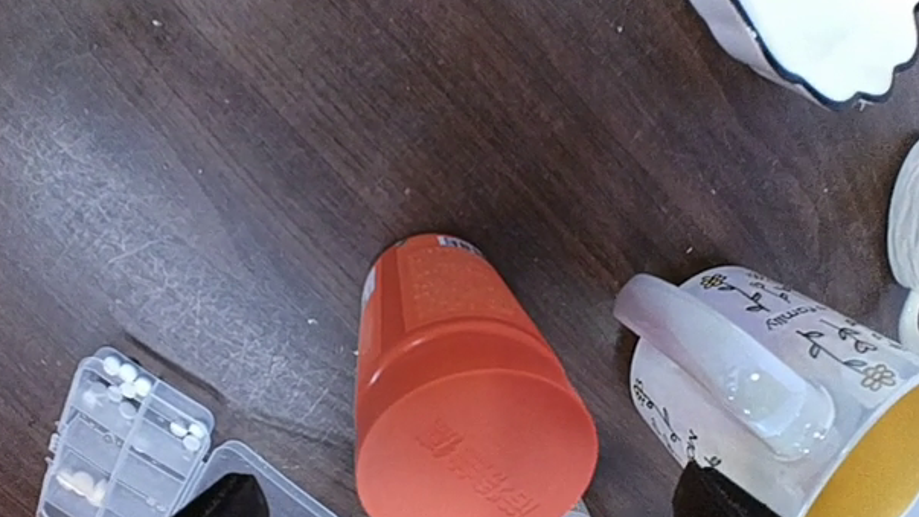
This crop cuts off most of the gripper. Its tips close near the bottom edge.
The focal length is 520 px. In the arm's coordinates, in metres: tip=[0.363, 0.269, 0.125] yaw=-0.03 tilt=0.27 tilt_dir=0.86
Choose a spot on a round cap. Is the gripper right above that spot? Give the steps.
Round cap: at (480, 456)
Where the gripper would land: (466, 490)
Gap right in the picture: about 0.004 m
Gap up in the picture: about 0.008 m
Picture right, in the arm's axes = (cos(yaw), sin(yaw)) = (cos(-0.03), sin(-0.03)) = (1.000, -0.030)
Picture up, in the arm's axes = (-sin(yaw), cos(yaw)) = (0.030, 1.000)
Move = gap right * picture right + gap up * picture up = 0.004 * (1.000, -0.030) + 0.008 * (0.030, 1.000) = (0.004, 0.008) m
New position = tip + move = (0.363, 0.269) + (0.004, 0.008) = (0.367, 0.277) m
Distance to move = sqrt(0.004^2 + 0.008^2) = 0.009 m
Lined up (within 0.02 m)? 0.009 < 0.02, so yes
